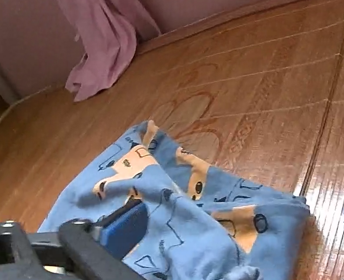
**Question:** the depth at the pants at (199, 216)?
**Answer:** 16.1 centimetres

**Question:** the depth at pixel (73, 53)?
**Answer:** 93.4 centimetres

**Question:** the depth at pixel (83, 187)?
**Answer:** 25.0 centimetres

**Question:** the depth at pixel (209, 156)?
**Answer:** 26.9 centimetres

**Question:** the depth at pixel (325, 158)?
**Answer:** 19.2 centimetres

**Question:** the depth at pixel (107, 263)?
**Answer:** 7.5 centimetres

